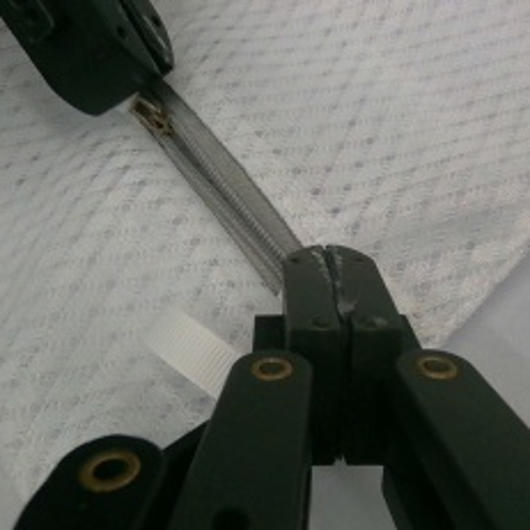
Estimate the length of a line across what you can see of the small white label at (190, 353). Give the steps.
Actual span ≈ 1.0 cm
Edge pixels: (177, 372), (209, 328)
Span in the image = √((209 - 177)² + (372 - 328)²) = 54 px
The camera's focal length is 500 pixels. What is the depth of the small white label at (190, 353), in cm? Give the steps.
Distance = focal length · actual span / span in the image = 500 · 1.0 / 54 = 9.3 cm
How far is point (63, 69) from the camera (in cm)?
11.3
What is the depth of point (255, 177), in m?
0.127
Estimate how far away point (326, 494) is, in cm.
9.9
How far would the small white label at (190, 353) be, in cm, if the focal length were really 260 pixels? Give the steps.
Distance = focal length · actual span / span in the image = 260 · 1.0 / 54 = 4.8 cm
